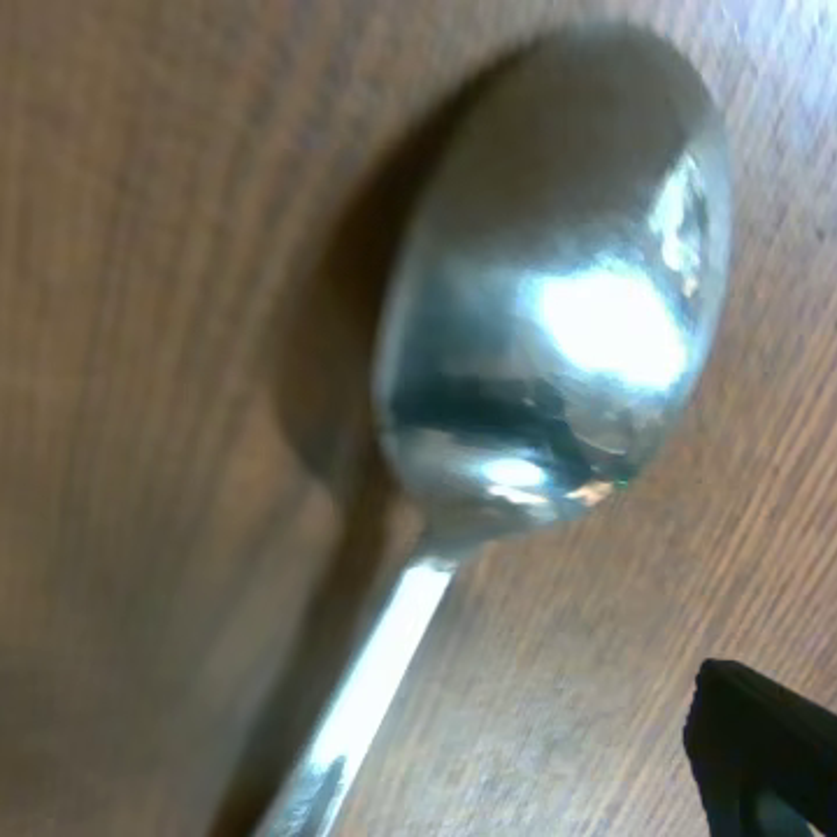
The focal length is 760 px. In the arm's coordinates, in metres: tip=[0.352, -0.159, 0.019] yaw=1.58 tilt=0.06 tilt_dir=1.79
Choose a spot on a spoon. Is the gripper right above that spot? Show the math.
Spoon: pixel (559, 282)
Going straight down, the gripper lands at: (313, 561)
Error right in the image ≈ 0.028 m
Error up in the image ≈ 0.049 m
Image right, in the arm's axes = (cos(yaw), sin(yaw)) = (cos(1.58), sin(1.58)) = (-0.009, 1.000)
Image up, in the arm's axes = (-sin(yaw), cos(yaw)) = (-1.000, -0.009)
Move = error right × image right + error up × image up = 0.028 × (-0.009, 1.000) + 0.049 × (-1.000, -0.009) = (-0.049, 0.028) m
Target = tip + move = (0.352, -0.159) + (-0.049, 0.028) = (0.303, -0.131) m
Distance to move = √((-0.049)² + 0.028²) = 0.056 m
Lined up (within 0.02 m)? 0.056 ≥ 0.02, so no
